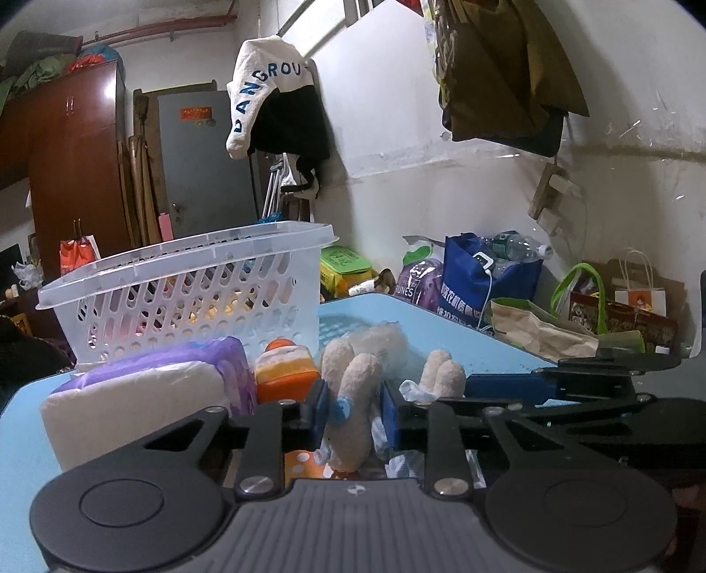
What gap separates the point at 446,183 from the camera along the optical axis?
0.893 metres

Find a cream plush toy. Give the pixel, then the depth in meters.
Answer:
(353, 397), 0.149 meters

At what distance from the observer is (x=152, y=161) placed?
2205mm

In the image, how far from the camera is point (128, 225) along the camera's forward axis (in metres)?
1.940

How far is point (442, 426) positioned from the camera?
87mm

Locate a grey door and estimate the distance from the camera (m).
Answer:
(203,163), 2.343 m

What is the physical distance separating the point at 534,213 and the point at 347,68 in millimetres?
1005

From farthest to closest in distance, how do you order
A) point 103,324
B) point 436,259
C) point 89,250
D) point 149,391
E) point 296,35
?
point 89,250
point 296,35
point 436,259
point 103,324
point 149,391

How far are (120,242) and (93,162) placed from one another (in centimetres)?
66.1

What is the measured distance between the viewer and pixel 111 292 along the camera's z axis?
21.1cm

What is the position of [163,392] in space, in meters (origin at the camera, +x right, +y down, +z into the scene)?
(-0.075, 0.032, 0.112)

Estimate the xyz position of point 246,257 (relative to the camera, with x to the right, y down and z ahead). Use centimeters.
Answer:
(-8.6, -4.4, 25.4)

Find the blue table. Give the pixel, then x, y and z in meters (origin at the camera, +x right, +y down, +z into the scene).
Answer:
(463,344), at (0.116, 0.034, 0.332)

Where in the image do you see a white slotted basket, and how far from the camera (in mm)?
(190, 282), 242 mm

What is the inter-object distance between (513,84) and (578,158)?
23.2cm

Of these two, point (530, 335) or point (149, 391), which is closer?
point (149, 391)

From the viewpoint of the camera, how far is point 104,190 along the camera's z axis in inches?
67.91

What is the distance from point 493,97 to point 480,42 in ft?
0.395

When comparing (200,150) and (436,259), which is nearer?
(436,259)

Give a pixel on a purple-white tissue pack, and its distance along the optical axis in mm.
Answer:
(146, 388), 110 mm

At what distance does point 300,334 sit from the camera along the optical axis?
311 millimetres

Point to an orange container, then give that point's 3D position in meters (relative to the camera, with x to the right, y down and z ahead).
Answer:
(287, 366), at (-0.048, 0.039, 0.235)

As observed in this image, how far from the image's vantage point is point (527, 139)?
0.503m
